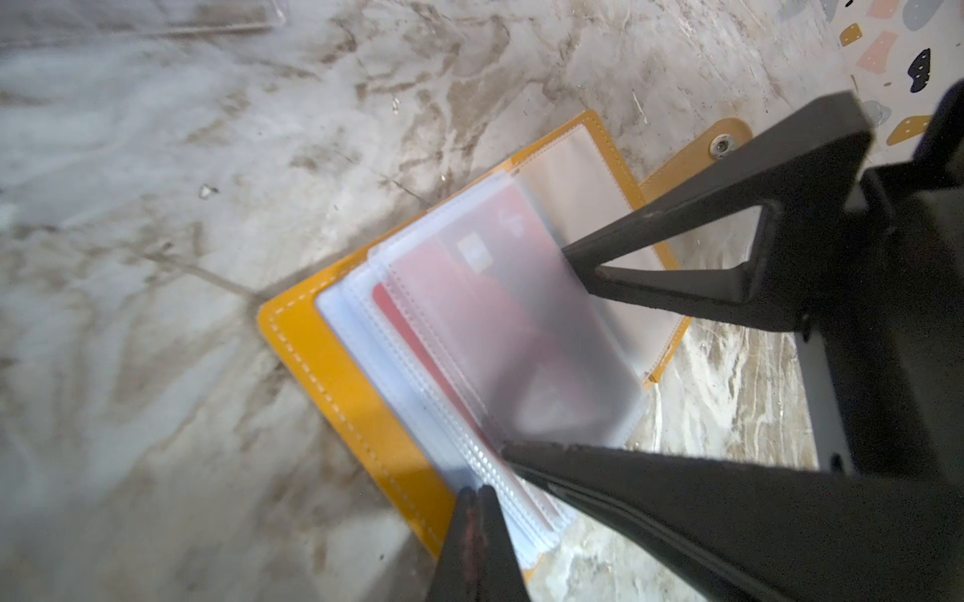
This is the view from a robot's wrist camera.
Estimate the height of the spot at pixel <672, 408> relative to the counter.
0 millimetres
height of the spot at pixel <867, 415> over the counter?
67 millimetres
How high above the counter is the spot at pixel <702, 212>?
53 millimetres
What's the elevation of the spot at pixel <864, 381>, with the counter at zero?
67 millimetres
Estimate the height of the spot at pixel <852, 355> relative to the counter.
66 millimetres
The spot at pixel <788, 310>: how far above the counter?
51 millimetres
